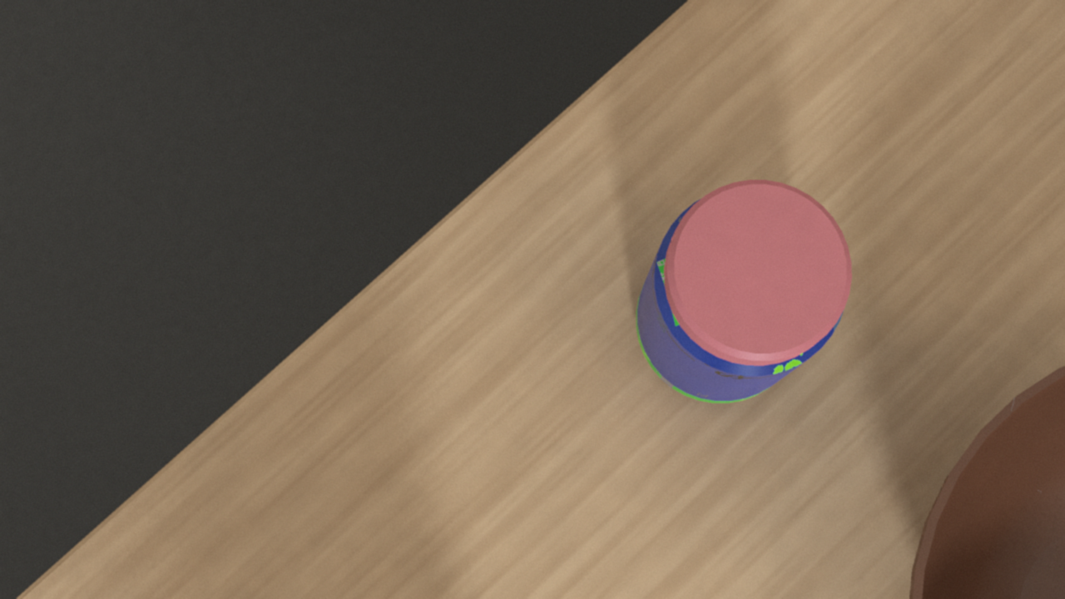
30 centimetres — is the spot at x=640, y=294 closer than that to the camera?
No
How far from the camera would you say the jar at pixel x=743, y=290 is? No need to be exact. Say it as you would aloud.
Forty-seven centimetres
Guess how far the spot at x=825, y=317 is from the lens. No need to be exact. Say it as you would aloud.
Forty-seven centimetres
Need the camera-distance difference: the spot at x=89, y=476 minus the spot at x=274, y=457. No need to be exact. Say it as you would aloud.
Sixty-five centimetres
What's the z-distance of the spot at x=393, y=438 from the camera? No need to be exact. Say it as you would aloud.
Fifty-seven centimetres
